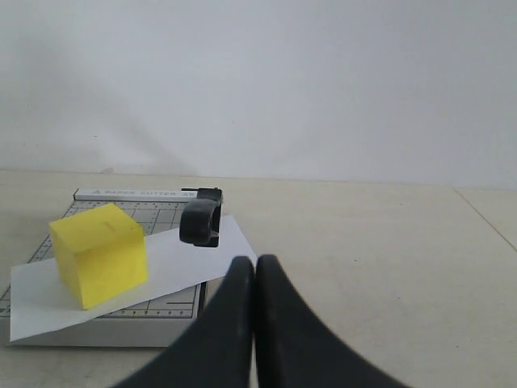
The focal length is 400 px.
Operator: I need the actual distance from the paper near (x=44, y=306) to the yellow cube near (x=99, y=242), not the on-screen one. (in cm) Roughly is fine.
Robot: ~8 cm
Operator: How wide should I open the fingers to get around the yellow cube near (x=99, y=242)? (in cm) Roughly is fine.
Robot: I'd say 8 cm.
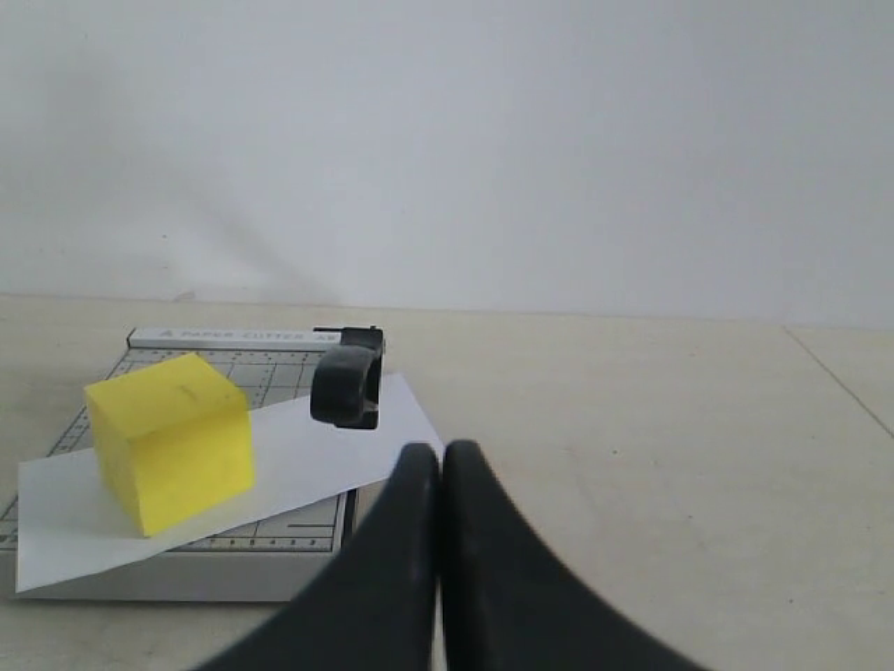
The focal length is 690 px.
Operator: I need the actual distance from the yellow cube near (x=169, y=422) to the paper near (x=76, y=531), not the on-screen one. (in cm) Roughly is fine.
Robot: ~8 cm
